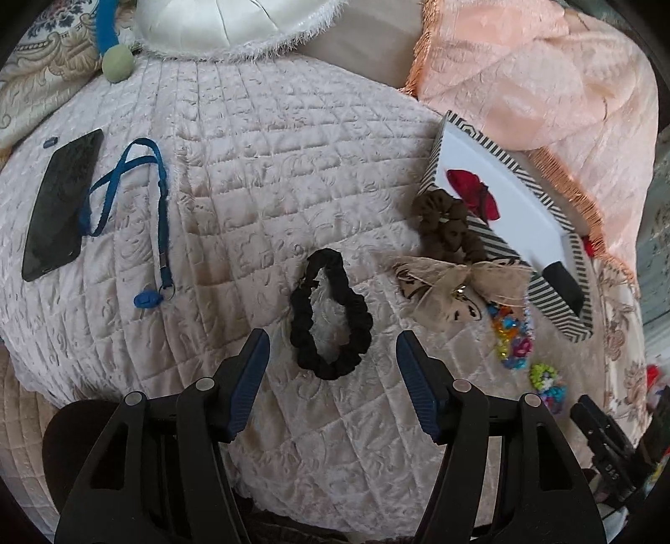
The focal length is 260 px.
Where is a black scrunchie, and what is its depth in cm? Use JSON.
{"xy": [329, 259], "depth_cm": 16.7}
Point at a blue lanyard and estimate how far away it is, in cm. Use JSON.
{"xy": [147, 299], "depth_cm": 12.2}
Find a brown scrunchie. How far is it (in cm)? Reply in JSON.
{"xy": [443, 237], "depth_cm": 19.0}
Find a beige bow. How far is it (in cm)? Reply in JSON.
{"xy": [447, 289], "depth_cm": 17.1}
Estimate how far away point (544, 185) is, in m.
0.40
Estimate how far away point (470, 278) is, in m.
0.17
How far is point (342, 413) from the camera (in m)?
0.14
